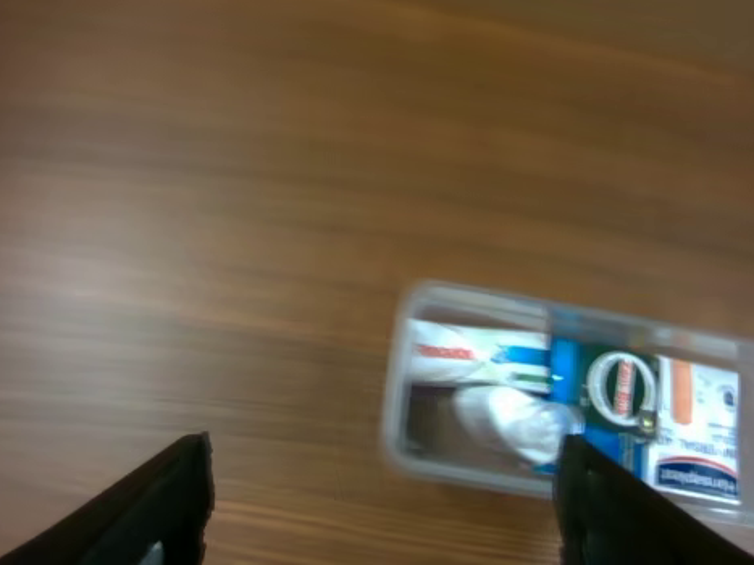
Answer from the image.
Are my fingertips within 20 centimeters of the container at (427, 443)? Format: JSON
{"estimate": false}
